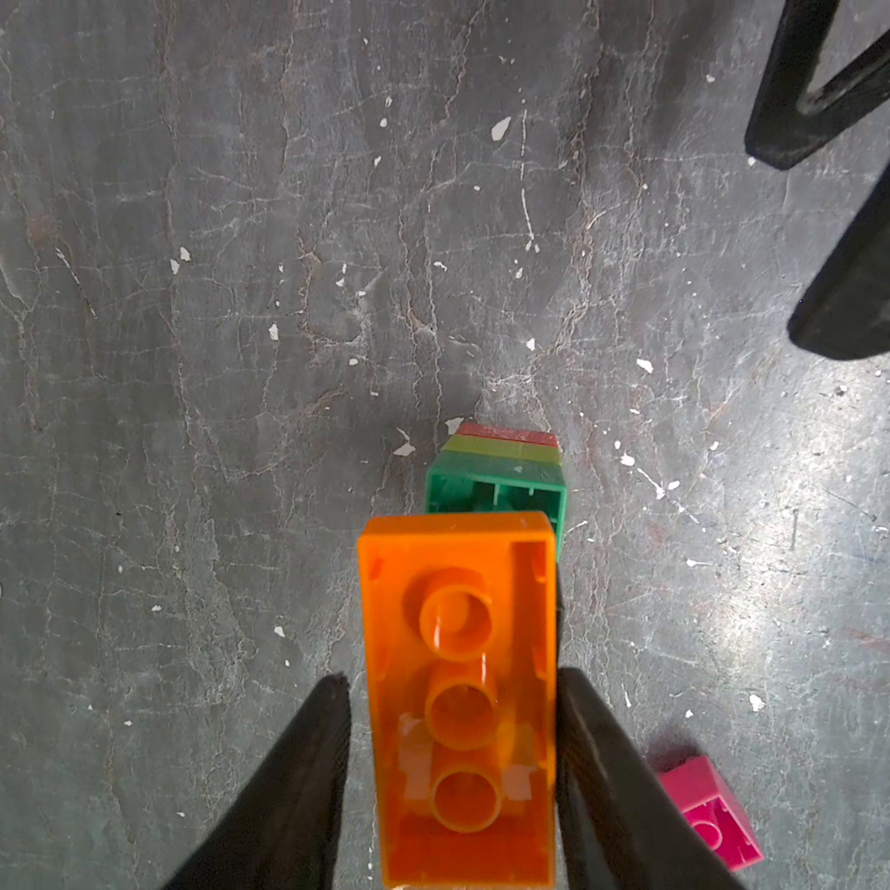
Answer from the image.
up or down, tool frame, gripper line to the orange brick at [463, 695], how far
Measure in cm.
Up by 0.9 centimeters
